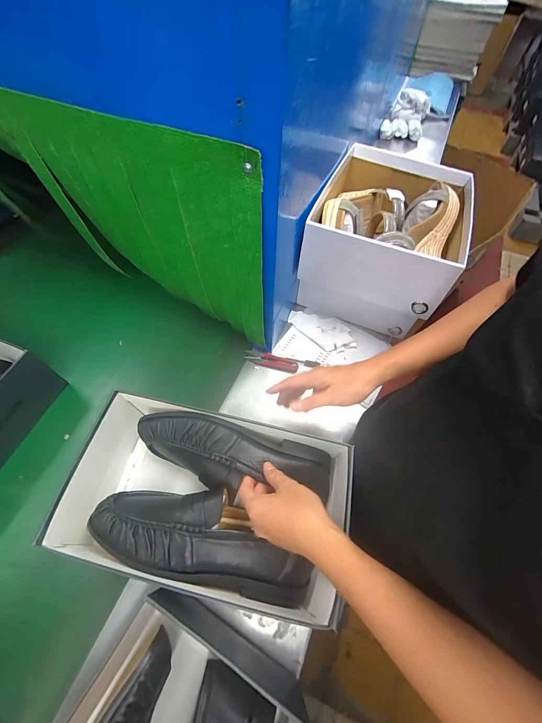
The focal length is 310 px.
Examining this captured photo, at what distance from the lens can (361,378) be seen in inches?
15.52

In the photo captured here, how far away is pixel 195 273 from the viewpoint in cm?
48.1

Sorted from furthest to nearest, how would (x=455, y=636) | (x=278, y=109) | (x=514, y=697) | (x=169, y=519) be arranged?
(x=278, y=109)
(x=169, y=519)
(x=455, y=636)
(x=514, y=697)

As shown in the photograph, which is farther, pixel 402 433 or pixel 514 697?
pixel 402 433

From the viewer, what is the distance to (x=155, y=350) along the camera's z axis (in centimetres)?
62.1

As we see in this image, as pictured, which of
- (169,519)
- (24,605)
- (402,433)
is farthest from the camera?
(24,605)

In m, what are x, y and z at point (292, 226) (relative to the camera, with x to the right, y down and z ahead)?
(0.033, -0.203, 0.464)

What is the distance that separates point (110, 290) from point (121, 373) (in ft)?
0.673

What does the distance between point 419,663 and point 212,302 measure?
49.7 centimetres

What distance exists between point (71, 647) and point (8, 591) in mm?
117

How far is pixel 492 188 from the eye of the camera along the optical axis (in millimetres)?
1306

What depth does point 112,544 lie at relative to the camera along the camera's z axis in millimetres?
360

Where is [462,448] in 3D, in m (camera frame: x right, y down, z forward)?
(0.160, 0.072, 0.257)

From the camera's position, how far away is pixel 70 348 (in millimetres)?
626

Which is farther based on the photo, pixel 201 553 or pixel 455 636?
pixel 201 553

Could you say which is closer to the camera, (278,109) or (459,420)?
(459,420)

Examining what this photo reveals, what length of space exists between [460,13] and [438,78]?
0.195 metres

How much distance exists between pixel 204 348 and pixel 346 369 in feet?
1.043

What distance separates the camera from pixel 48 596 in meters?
0.419

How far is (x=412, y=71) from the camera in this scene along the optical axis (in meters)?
1.201

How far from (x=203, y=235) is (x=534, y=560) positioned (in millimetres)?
438

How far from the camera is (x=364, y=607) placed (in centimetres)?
26.9

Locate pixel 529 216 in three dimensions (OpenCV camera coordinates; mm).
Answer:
(1498, -839, 1790)
